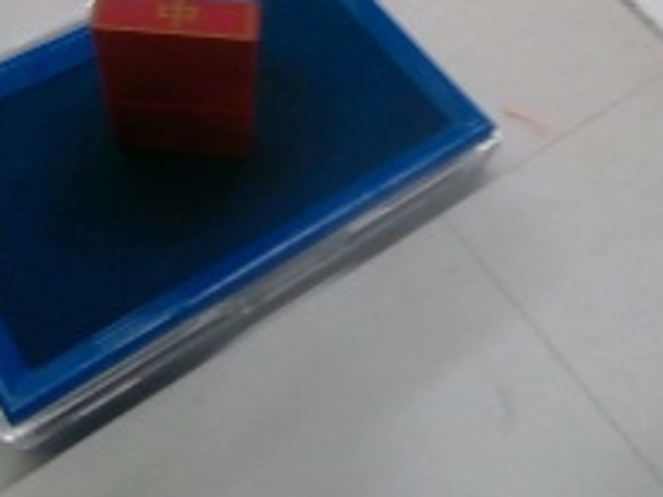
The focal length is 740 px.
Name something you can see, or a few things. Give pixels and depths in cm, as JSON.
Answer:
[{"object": "case", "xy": [76, 267], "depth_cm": 16.2}]

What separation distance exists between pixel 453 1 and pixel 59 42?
12.0 centimetres

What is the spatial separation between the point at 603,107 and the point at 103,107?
14.1 centimetres

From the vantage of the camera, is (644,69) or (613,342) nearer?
(613,342)

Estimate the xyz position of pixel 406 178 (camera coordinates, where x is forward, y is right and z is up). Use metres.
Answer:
(0.181, 0.018, 0.017)

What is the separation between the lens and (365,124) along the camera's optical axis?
0.614 ft

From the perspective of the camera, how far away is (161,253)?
166 millimetres

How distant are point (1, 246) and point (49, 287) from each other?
0.015 metres

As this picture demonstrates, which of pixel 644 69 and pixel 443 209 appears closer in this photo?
pixel 443 209

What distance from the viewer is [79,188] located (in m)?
0.170

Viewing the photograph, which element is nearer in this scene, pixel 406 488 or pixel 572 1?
pixel 406 488

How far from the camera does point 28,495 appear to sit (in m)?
0.154

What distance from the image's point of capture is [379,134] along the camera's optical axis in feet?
0.611

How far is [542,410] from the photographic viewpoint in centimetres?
17.6

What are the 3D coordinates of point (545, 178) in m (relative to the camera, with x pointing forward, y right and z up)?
(0.204, 0.059, 0.019)

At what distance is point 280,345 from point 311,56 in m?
0.077

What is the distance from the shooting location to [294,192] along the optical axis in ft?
0.578

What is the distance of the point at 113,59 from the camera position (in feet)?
0.493
